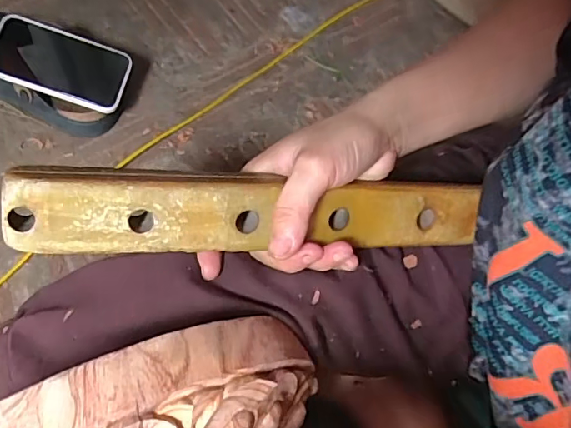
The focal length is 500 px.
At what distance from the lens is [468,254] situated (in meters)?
0.357

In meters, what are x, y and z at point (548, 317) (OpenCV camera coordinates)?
(0.142, 0.057, 0.306)

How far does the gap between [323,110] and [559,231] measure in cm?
37.9

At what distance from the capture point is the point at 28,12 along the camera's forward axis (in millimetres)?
651

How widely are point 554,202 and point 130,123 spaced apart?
1.492 feet

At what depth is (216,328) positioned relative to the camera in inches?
9.80

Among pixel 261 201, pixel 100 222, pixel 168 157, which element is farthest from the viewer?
pixel 168 157

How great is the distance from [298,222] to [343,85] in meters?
0.408

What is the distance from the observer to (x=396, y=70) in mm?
665

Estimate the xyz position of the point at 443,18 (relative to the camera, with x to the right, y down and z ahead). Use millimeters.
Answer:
(204, -261, 699)

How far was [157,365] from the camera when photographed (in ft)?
0.728

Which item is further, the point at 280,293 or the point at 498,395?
the point at 498,395

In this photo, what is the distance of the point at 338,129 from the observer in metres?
0.289

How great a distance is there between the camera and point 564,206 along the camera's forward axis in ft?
0.889

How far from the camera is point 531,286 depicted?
0.976 ft

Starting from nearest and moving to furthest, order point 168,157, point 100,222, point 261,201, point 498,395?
point 100,222 → point 261,201 → point 498,395 → point 168,157

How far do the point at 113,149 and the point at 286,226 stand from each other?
36.5 centimetres

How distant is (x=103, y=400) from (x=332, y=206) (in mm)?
164

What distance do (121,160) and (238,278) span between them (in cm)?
32.2

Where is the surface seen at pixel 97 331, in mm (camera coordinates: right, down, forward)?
(-117, 73, 297)

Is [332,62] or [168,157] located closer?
[168,157]

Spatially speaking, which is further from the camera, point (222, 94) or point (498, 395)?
point (222, 94)

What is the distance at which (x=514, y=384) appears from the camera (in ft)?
1.063
